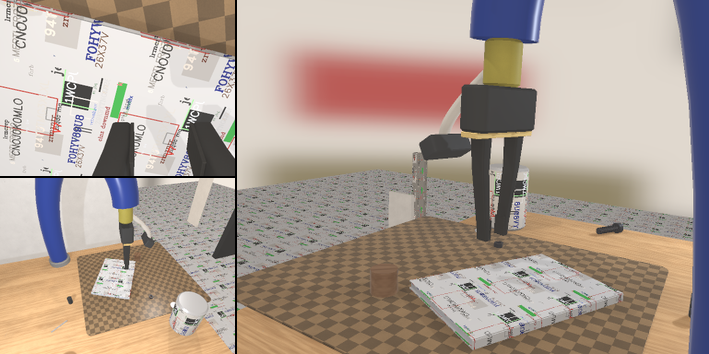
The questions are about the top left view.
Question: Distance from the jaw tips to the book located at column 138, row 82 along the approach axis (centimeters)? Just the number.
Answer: 4.8

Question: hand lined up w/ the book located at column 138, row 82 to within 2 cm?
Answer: yes

